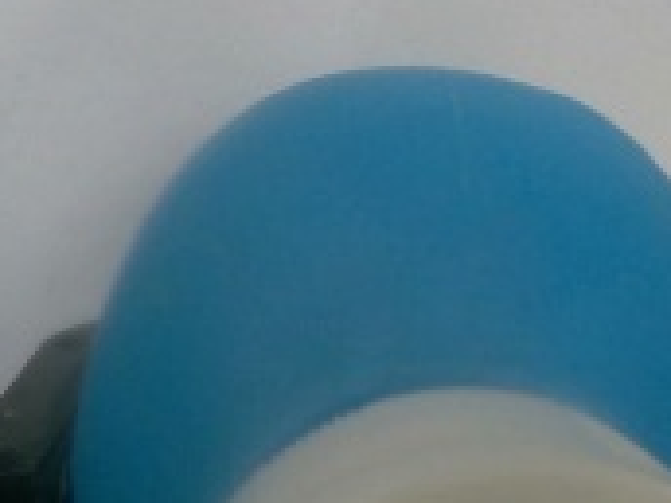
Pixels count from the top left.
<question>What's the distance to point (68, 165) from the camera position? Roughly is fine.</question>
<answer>21 centimetres</answer>
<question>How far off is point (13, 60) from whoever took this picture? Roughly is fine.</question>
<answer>21 centimetres</answer>
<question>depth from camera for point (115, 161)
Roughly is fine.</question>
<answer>21 centimetres</answer>
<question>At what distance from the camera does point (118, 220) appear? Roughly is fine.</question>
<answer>22 centimetres</answer>
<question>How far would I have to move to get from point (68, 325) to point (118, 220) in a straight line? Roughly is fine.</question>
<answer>3 centimetres</answer>
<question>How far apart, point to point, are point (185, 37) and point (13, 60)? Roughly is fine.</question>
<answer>4 centimetres</answer>
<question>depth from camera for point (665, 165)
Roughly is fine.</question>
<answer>23 centimetres</answer>
